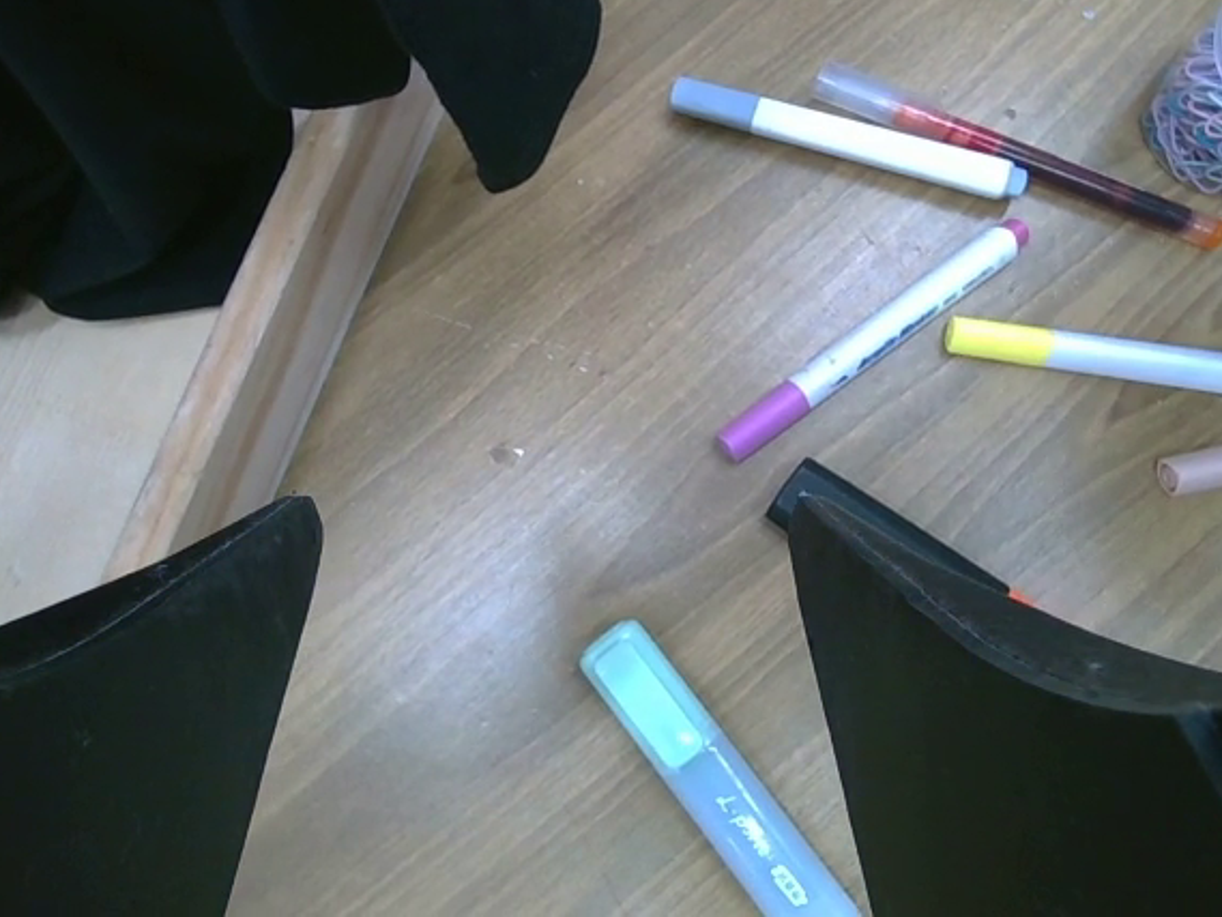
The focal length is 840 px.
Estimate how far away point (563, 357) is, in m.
0.296
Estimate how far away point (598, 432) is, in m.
0.290
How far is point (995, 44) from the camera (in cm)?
29.5
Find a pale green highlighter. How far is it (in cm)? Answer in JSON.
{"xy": [701, 767], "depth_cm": 25.4}
